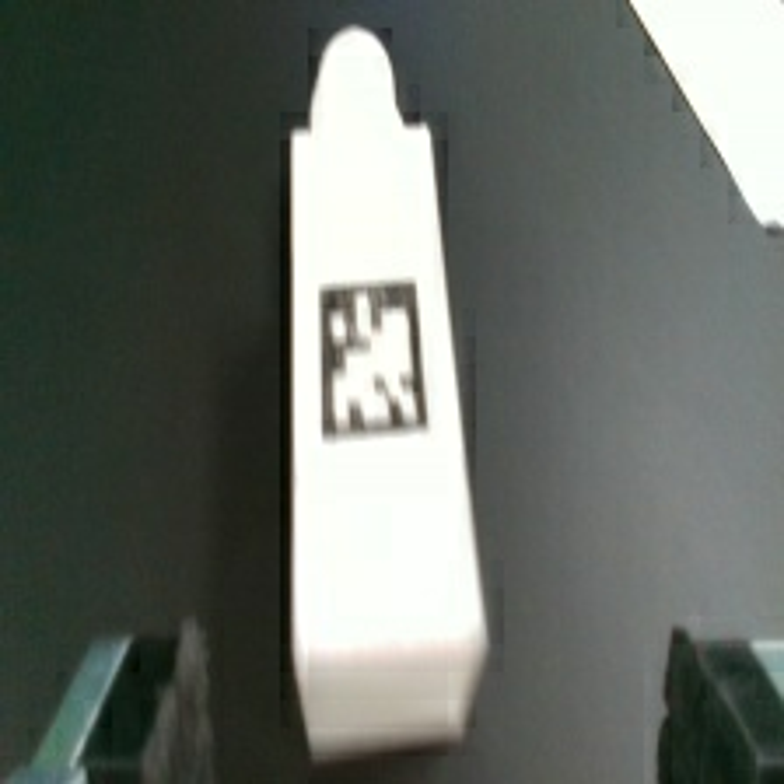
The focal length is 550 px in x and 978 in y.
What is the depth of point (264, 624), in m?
0.119
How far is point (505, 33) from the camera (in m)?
0.182
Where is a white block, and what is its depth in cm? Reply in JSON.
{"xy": [390, 635], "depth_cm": 8.9}
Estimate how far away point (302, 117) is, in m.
0.166
